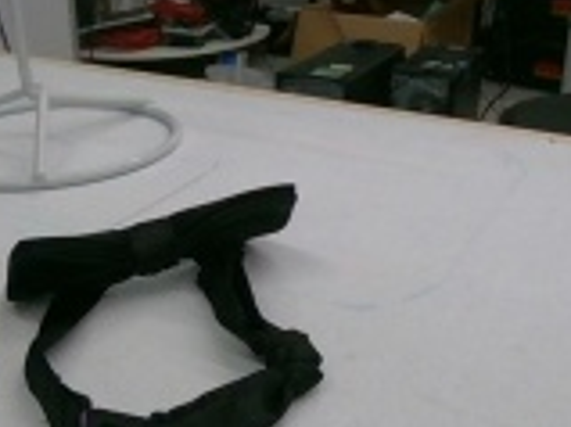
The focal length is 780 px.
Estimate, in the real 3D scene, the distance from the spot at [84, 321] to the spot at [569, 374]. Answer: 148 millimetres.
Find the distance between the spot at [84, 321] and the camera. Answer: 249 millimetres.
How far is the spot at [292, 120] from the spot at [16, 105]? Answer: 157 millimetres.
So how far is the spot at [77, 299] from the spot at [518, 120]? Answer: 998 millimetres.
